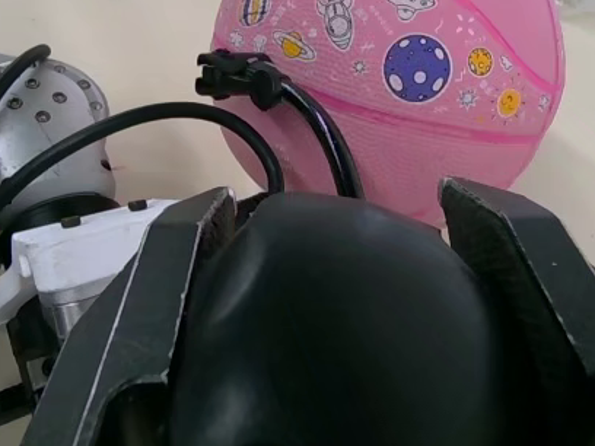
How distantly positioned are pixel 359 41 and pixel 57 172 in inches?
4.89

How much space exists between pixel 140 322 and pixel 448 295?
3.5 centimetres

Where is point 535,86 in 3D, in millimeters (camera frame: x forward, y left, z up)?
(232, -99, 56)

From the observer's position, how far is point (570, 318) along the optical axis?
6.1 cm

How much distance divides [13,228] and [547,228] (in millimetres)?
189

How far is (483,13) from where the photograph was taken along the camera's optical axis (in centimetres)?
21.4

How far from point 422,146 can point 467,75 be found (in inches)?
1.26

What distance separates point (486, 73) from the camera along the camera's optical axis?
21.7cm

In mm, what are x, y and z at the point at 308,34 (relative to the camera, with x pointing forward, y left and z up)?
(216, -4, 74)

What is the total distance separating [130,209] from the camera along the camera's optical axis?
18.6 cm

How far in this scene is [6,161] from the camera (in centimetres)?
21.1

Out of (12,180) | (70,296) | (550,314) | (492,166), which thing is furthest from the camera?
(492,166)

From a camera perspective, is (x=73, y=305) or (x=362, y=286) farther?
(x=73, y=305)

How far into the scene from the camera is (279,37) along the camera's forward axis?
22.2cm

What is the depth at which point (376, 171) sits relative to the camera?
0.231 meters

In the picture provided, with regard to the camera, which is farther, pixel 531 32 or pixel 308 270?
pixel 531 32

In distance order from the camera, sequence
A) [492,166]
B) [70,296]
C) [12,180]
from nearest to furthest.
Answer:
1. [70,296]
2. [12,180]
3. [492,166]

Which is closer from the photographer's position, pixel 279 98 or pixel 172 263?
pixel 172 263

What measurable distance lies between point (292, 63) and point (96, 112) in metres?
0.089

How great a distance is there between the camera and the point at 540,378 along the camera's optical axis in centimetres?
6.4

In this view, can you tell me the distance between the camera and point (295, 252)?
6.6cm

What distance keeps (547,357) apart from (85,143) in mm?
168

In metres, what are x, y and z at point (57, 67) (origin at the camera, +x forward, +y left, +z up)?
(0.240, 0.105, 0.068)
